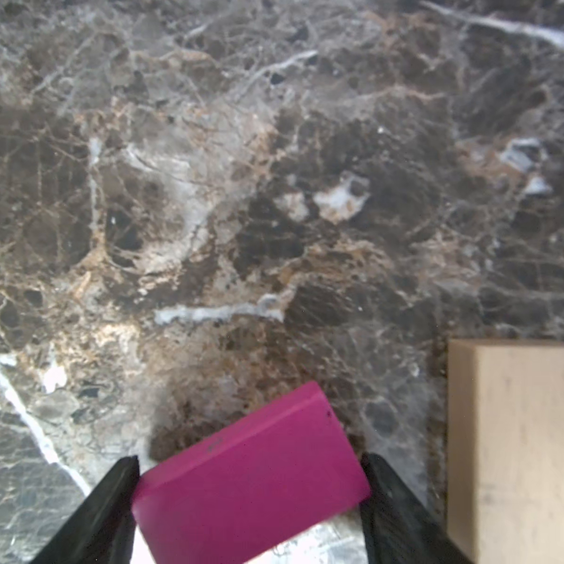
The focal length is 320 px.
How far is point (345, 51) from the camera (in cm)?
10.1
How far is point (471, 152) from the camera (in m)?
0.097
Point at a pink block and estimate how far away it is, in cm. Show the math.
Position in the image: (272, 474)
Opposite edges: (145, 538), (346, 437)
Span in pixels = sqrt((346 - 145)^2 + (538 - 437)^2) = 225 px
Actual span: about 5.8 cm
Depth = focal length * actual span / span in pixels = 320 * 5.8 / 225 = 8.2 cm
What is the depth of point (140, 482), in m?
0.089
